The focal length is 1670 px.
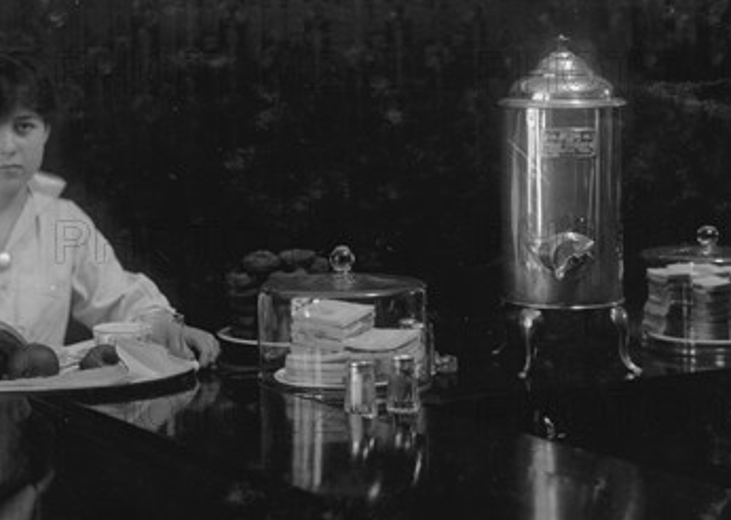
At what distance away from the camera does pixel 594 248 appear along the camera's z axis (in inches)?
136

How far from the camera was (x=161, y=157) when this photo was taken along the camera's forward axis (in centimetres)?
363

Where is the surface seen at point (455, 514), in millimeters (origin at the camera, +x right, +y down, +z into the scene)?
(121, 342, 2242)

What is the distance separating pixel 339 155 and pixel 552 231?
2.00 feet

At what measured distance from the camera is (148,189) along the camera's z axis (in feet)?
11.9

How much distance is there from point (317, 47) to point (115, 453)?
125 centimetres

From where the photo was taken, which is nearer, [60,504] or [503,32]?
[60,504]

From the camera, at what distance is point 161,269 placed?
11.9 ft

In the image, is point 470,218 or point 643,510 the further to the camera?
point 470,218

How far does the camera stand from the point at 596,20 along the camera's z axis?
162 inches

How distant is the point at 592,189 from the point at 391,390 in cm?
75

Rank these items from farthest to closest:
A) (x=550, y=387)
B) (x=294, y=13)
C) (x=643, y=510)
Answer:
(x=294, y=13) → (x=550, y=387) → (x=643, y=510)

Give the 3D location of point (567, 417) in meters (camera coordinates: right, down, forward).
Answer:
(0.38, 0.30, 3.20)

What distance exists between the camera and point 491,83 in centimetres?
399

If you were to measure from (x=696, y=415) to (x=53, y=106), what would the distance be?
1.48m

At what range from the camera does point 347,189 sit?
12.7ft

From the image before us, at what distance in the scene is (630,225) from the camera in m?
4.26

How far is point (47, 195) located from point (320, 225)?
2.16ft

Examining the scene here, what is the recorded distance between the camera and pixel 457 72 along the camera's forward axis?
13.0ft

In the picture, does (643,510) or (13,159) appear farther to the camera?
(13,159)

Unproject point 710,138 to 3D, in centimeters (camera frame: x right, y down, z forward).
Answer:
(88, -31, 432)

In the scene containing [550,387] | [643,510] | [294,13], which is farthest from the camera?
[294,13]

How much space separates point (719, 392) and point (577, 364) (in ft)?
0.96
